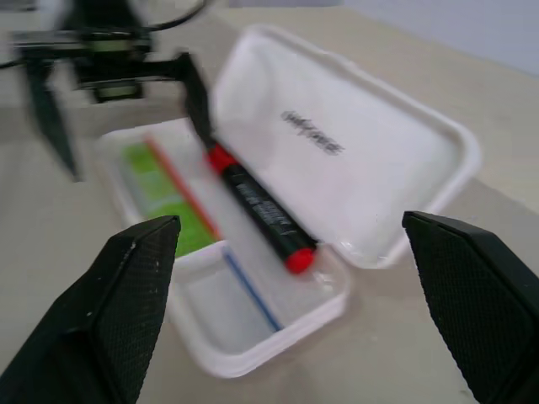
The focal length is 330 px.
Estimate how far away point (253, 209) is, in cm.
21.2
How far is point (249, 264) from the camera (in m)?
0.20
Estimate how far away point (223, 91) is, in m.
0.26
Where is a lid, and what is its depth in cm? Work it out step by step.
Position in the image: (350, 155)
Edge pixels: (293, 214), (373, 78)
Span in pixels = sqrt((373 - 293)**2 + (214 - 78)**2) = 158 px
Physical span ~ 9.5 cm
Distance = focal length * physical span / span in pixels = 330 * 9.5 / 158 = 19.8 cm
